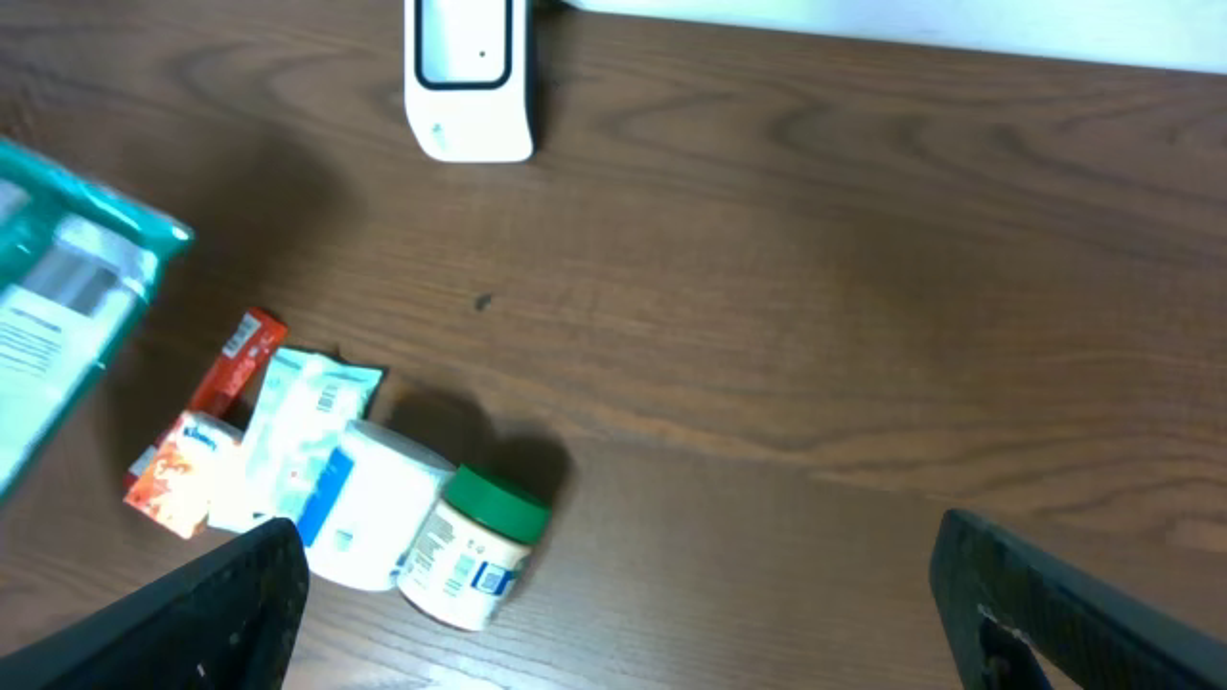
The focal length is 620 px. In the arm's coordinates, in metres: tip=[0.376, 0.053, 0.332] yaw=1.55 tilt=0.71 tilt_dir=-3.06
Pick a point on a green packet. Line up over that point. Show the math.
Green packet: at (87, 242)
Going straight down, the gripper lands at: (653, 533)
Error right in the picture ≈ -0.331 m
Error up in the picture ≈ 0.162 m
Picture right, in the arm's axes = (cos(yaw), sin(yaw)) = (cos(1.55), sin(1.55)) = (0.021, 1.000)
Picture up, in the arm's axes = (-sin(yaw), cos(yaw)) = (-1.000, 0.021)
Move = error right · picture right + error up · picture up = -0.331 · (0.021, 1.000) + 0.162 · (-1.000, 0.021) = (-0.169, -0.328) m
Target = tip + move = (0.376, 0.053) + (-0.169, -0.328) = (0.207, -0.275) m
Length of the move = √((-0.169)² + (-0.328)²) = 0.369 m
Lined up before moving (within 0.02 m)? 0.369 ≥ 0.02, so no
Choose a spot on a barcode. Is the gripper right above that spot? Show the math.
Barcode: at (69, 278)
Going straight down, the gripper lands at: (653, 533)
Error right in the picture ≈ -0.335 m
Error up in the picture ≈ 0.138 m
Picture right, in the arm's axes = (cos(yaw), sin(yaw)) = (cos(1.55), sin(1.55)) = (0.021, 1.000)
Picture up, in the arm's axes = (-sin(yaw), cos(yaw)) = (-1.000, 0.021)
Move = error right · picture right + error up · picture up = -0.335 · (0.021, 1.000) + 0.138 · (-1.000, 0.021) = (-0.145, -0.332) m
Target = tip + move = (0.376, 0.053) + (-0.145, -0.332) = (0.231, -0.279) m
Length of the move = √((-0.145)² + (-0.332)²) = 0.362 m
Lined up (within 0.02 m)? 0.362 ≥ 0.02, so no
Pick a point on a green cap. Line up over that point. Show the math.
Green cap: at (491, 501)
Going straight down, the gripper lands at: (653, 533)
Error right in the picture ≈ -0.094 m
Error up in the picture ≈ 0.018 m
Picture right, in the arm's axes = (cos(yaw), sin(yaw)) = (cos(1.55), sin(1.55)) = (0.021, 1.000)
Picture up, in the arm's axes = (-sin(yaw), cos(yaw)) = (-1.000, 0.021)
Move = error right · picture right + error up · picture up = -0.094 · (0.021, 1.000) + 0.018 · (-1.000, 0.021) = (-0.020, -0.094) m
Target = tip + move = (0.376, 0.053) + (-0.020, -0.094) = (0.356, -0.041) m
Length of the move = √((-0.020)² + (-0.094)²) = 0.096 m
Lined up before moving (within 0.02 m)? 0.096 ≥ 0.02, so no
